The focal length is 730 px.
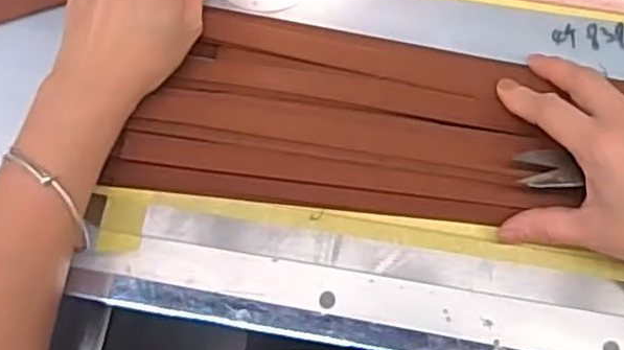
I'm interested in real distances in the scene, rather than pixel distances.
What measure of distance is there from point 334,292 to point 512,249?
0.104m

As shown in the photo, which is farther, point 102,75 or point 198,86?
point 198,86

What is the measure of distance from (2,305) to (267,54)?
0.201 metres

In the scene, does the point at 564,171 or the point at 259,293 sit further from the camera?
the point at 259,293

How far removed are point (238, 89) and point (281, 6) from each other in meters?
0.066

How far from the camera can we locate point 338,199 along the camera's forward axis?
16.46 inches

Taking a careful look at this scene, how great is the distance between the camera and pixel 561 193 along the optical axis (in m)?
0.384

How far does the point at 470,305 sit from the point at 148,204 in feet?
0.637

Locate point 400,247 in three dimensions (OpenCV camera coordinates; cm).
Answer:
(5.1, 4.1, 41.5)

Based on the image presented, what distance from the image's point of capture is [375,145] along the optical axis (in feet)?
1.326

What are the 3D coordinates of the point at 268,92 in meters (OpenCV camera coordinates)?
(-0.026, -0.049, 0.434)

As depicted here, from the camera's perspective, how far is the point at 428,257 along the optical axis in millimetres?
412

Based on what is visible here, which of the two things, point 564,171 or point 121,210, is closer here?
point 564,171

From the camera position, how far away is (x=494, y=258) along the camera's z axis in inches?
16.09

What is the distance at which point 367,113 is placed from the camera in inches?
16.57

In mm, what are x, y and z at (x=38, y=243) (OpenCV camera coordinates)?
(-136, 34, 374)

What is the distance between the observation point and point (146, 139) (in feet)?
1.386

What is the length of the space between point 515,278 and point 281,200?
5.53 inches

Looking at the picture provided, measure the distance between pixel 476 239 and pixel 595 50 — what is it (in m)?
0.145

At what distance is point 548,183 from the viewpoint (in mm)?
376

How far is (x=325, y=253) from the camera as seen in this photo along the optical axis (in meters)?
0.418
